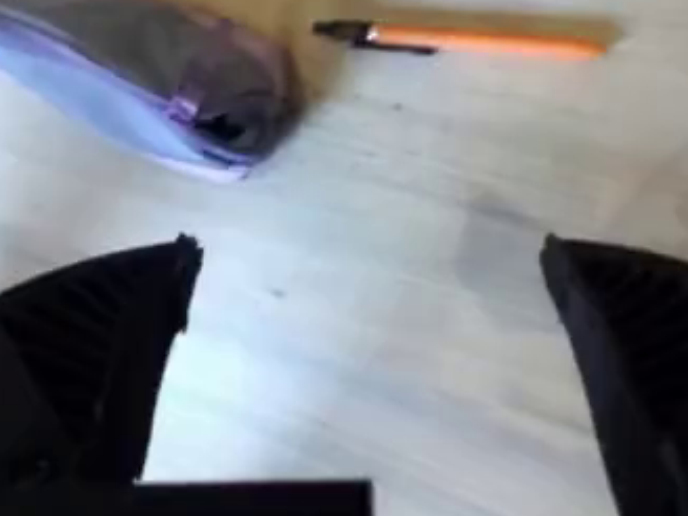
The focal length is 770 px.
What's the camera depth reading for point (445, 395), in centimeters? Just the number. 40
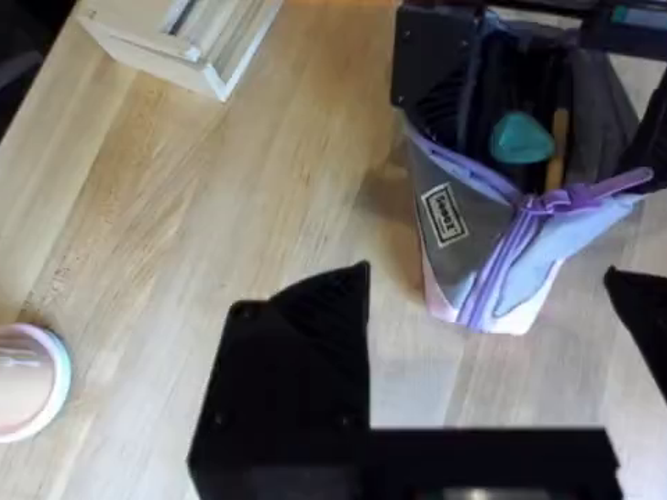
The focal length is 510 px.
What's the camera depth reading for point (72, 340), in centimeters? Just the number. 39
